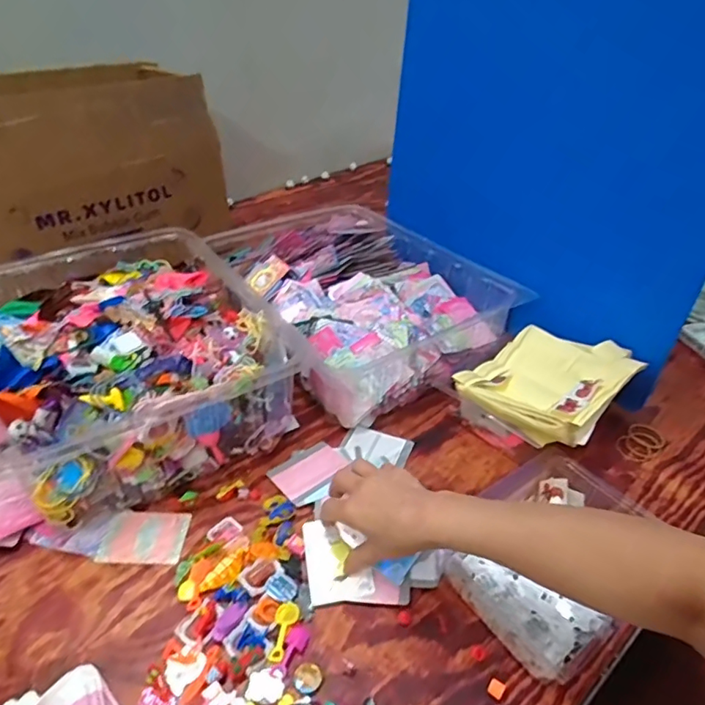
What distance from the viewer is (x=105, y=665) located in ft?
1.52

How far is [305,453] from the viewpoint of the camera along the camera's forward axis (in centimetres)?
66.5

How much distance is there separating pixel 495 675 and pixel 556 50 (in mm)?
579

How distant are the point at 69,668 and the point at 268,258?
2.000 feet

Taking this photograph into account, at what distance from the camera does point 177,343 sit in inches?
24.58

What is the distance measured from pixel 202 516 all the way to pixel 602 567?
40.8 cm

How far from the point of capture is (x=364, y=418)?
69.4cm

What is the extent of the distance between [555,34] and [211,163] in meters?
0.72

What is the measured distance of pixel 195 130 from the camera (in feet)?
3.21

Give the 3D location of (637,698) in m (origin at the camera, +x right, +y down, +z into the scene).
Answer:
(0.357, 0.435, 0.656)

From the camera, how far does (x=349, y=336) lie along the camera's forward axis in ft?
2.37

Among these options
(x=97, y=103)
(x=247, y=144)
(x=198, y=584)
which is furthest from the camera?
(x=247, y=144)

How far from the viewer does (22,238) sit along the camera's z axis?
87.1 cm

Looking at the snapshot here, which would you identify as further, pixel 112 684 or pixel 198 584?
pixel 198 584

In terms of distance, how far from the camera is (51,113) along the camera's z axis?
0.84m

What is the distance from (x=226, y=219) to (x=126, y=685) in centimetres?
87.9

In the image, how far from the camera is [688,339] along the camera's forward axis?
84.9 cm

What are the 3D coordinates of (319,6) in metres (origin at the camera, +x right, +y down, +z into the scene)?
(-0.089, -0.945, 1.429)

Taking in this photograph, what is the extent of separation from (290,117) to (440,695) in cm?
164.6

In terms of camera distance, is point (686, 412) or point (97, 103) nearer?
point (686, 412)

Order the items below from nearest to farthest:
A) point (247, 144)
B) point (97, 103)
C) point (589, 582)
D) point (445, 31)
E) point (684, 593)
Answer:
1. point (684, 593)
2. point (589, 582)
3. point (445, 31)
4. point (97, 103)
5. point (247, 144)

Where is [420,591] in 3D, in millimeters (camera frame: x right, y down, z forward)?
(67, 236, 517)

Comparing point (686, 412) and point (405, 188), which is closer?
point (686, 412)
